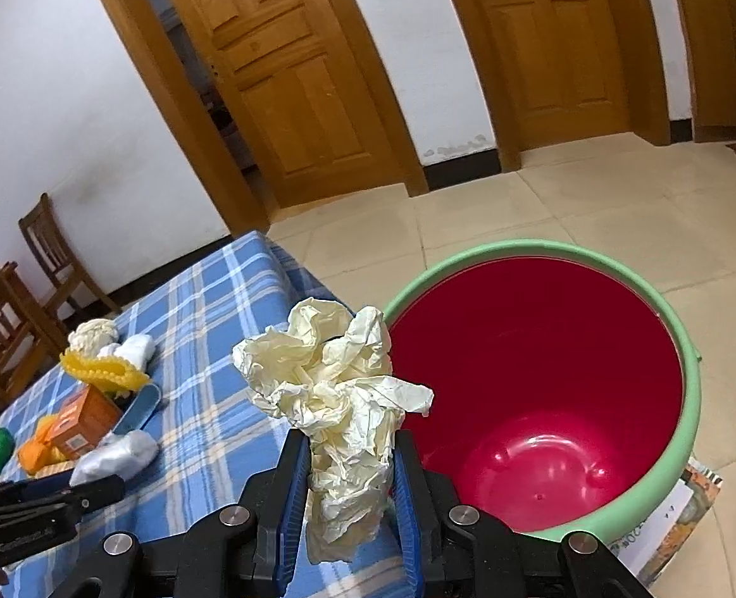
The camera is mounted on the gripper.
Which sits closer to the camera, the point at (139, 492) or the red bin near (552, 381), in this frame? Return JSON. Answer: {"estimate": "point at (139, 492)"}
Depth to the wooden doors near (298, 71), please. [inches] Return JSON. Answer: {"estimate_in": 65.1}
I'm trying to figure out if the point at (66, 385) or the point at (273, 237) is closer to the camera. Which? Return JSON. Answer: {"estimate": "point at (66, 385)"}
From this vantage point, how far off is the point at (364, 510)? [inches] Return JSON. Answer: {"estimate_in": 4.0}
